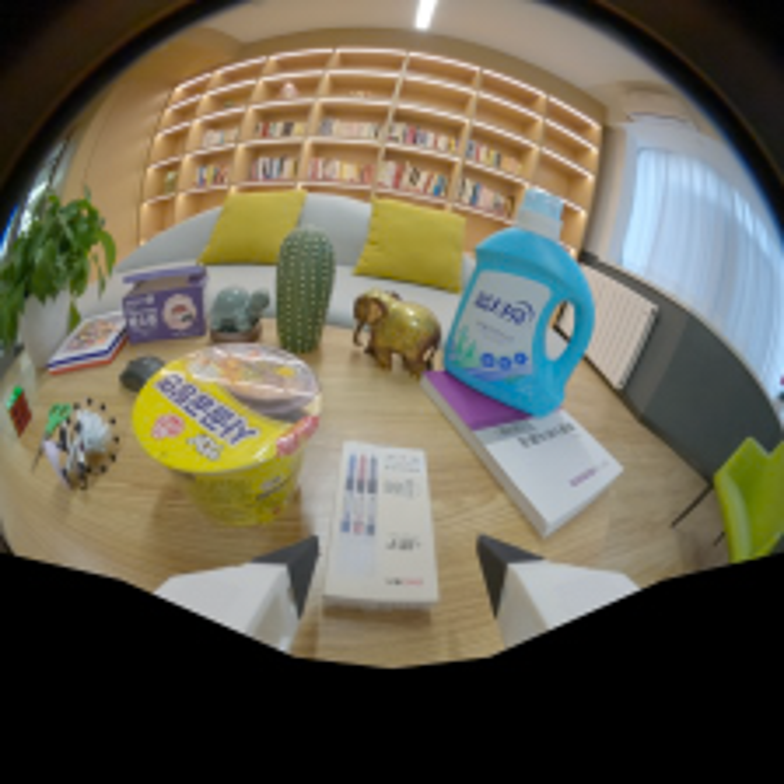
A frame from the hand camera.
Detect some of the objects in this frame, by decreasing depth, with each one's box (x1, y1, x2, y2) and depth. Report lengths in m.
- yellow pillow: [354, 200, 466, 290], 1.055 m
- yellow pillow: [200, 189, 304, 266], 1.005 m
- green turtle figurine: [210, 287, 270, 343], 0.408 m
- golden elephant figurine: [354, 290, 441, 378], 0.392 m
- purple box: [122, 266, 206, 343], 0.375 m
- green cactus: [276, 228, 336, 354], 0.360 m
- blue detergent bottle: [444, 189, 595, 416], 0.358 m
- white book: [420, 371, 623, 539], 0.300 m
- black computer mouse: [119, 357, 164, 392], 0.287 m
- white pen box: [322, 441, 438, 609], 0.200 m
- yellow instant noodle cup: [133, 343, 322, 525], 0.171 m

